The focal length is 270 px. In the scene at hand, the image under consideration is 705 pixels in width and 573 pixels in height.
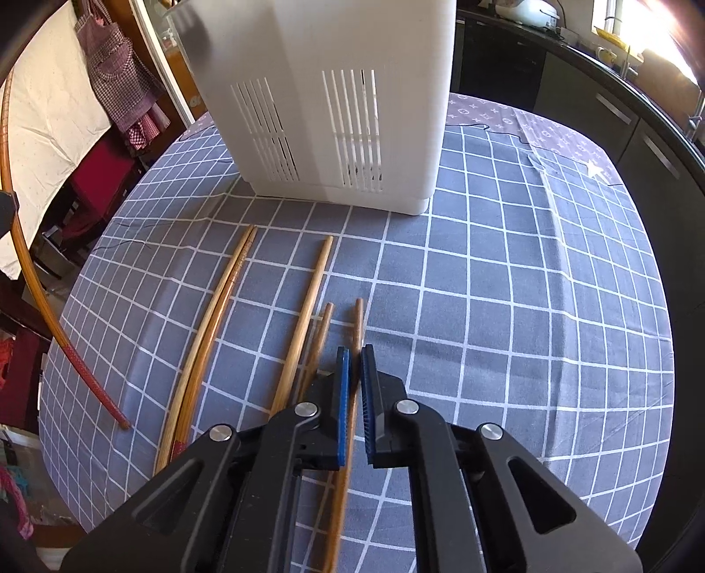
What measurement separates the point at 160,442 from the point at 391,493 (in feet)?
0.450

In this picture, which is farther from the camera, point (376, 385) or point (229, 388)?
point (229, 388)

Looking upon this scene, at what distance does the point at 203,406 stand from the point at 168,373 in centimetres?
3.6

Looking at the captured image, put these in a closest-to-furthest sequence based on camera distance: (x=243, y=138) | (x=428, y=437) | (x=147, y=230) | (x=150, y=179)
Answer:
(x=428, y=437) < (x=243, y=138) < (x=147, y=230) < (x=150, y=179)

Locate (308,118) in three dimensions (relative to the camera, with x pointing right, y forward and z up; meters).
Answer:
(-0.021, 0.117, 0.087)

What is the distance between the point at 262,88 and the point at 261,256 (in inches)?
4.03

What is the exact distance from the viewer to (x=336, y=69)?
88 mm

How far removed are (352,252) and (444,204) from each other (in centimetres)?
7.3

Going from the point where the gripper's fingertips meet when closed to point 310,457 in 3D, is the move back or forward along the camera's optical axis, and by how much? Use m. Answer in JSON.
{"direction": "back", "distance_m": 0.063}

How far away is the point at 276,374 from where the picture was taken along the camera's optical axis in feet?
0.433

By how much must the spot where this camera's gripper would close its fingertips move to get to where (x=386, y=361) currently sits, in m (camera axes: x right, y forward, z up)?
(0.017, 0.000, 0.002)

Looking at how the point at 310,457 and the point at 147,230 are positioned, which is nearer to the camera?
the point at 310,457

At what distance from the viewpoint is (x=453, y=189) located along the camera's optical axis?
17.6 cm

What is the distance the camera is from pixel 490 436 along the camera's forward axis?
64 mm

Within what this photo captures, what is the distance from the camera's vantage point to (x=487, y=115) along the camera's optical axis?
0.227 metres

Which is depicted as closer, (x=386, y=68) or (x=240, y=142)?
(x=386, y=68)

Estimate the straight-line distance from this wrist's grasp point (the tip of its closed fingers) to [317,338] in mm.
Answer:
23

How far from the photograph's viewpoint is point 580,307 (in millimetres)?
125

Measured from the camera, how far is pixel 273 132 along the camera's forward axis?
130mm

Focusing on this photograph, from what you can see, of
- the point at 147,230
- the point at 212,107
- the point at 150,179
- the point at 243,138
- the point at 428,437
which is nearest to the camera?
the point at 428,437

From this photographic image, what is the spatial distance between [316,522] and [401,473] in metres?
0.050

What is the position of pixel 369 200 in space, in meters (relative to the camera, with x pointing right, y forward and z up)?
(0.012, 0.165, 0.057)

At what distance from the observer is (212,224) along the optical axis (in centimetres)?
18.8

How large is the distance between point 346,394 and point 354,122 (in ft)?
0.394

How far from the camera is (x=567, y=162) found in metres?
0.186

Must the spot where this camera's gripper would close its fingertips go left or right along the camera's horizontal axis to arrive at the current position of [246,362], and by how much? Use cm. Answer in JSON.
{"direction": "left", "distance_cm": 5.8}

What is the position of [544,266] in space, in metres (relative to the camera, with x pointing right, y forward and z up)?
(0.123, 0.140, 0.016)
